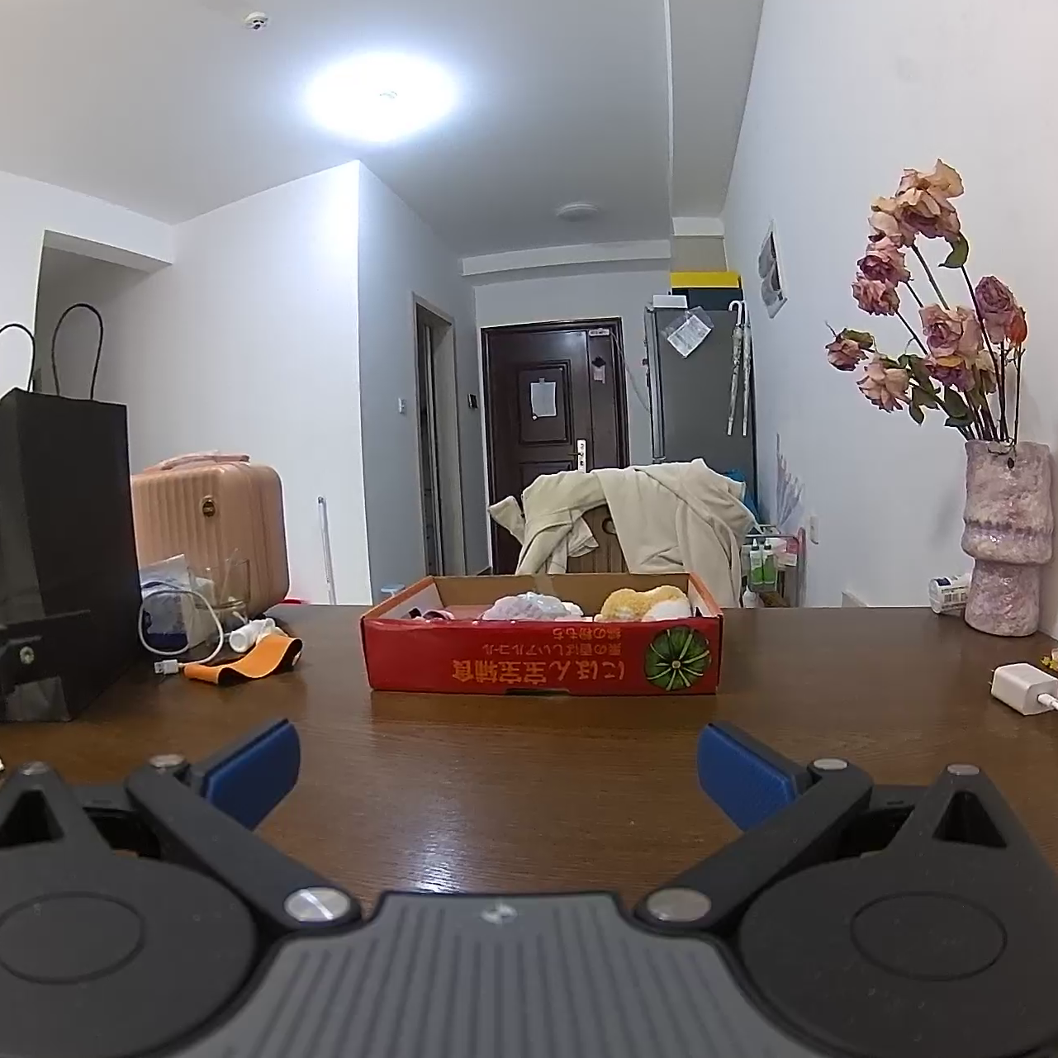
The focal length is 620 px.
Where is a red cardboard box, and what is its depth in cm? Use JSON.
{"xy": [409, 653], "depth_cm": 56.2}
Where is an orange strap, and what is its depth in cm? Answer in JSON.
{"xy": [276, 653], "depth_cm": 64.3}
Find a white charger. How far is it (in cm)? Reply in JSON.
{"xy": [1019, 683], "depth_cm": 38.0}
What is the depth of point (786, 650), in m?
0.620
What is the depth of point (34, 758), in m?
0.399
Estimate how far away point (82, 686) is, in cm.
51.9
